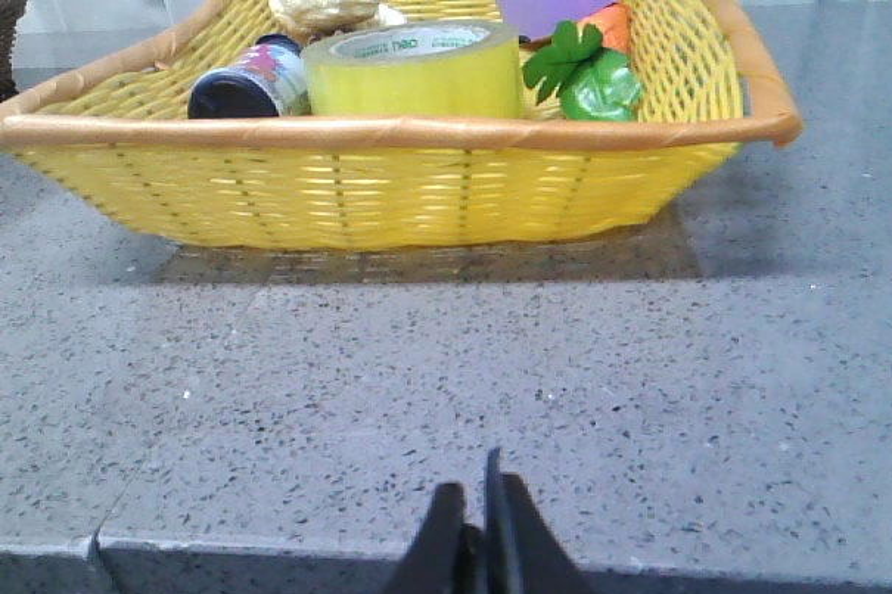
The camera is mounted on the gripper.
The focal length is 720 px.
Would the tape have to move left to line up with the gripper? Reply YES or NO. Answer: NO
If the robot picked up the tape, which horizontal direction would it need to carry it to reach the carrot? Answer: right
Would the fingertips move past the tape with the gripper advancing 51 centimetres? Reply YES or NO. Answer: YES
